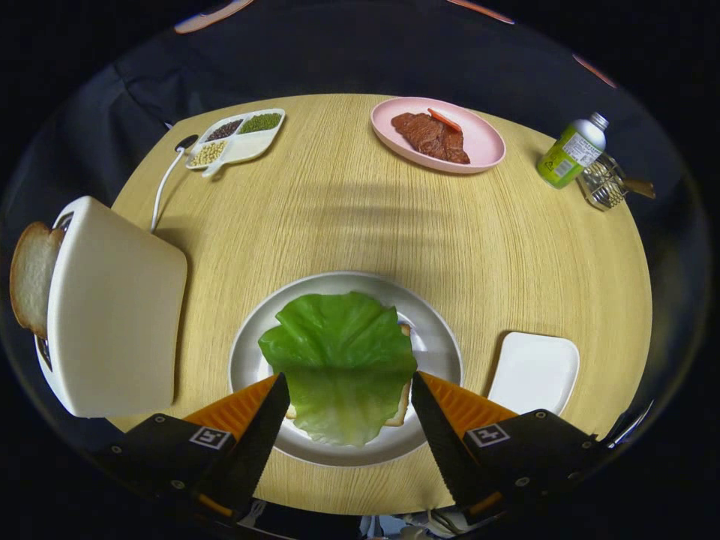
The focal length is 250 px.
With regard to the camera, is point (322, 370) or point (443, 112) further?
point (443, 112)

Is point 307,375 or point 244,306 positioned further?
point 244,306

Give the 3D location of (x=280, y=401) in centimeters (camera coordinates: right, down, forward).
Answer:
(-4.8, 9.2, 12.5)

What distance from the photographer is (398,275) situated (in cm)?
24.0

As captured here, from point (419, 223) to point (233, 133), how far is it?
13.60 inches

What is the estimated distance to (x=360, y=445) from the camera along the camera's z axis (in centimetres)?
15.6

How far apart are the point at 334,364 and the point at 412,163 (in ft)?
0.96

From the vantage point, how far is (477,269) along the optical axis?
243 mm

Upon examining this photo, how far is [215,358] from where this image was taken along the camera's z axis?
20.7 cm

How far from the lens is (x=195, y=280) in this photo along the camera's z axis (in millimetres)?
236

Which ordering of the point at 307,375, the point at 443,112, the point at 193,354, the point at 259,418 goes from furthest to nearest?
the point at 443,112 > the point at 193,354 > the point at 307,375 > the point at 259,418

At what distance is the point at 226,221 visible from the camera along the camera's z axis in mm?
264

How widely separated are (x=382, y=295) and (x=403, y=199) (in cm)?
13.9

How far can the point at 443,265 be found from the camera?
24.4 cm

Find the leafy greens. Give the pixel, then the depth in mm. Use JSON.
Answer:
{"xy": [340, 364], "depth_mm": 184}

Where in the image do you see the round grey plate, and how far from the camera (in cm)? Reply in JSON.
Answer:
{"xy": [442, 345], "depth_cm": 19.6}

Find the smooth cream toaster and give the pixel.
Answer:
[115, 311]

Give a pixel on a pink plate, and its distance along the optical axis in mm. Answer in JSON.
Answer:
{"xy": [487, 142], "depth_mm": 310}

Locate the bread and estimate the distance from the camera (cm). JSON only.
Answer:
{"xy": [402, 401], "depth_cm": 17.9}

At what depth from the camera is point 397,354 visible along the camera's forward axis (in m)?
0.19

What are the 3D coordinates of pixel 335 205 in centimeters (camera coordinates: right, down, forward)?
(-2.7, -8.4, 27.0)

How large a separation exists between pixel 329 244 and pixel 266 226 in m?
0.08

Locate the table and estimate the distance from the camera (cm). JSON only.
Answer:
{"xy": [329, 210], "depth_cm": 26.8}
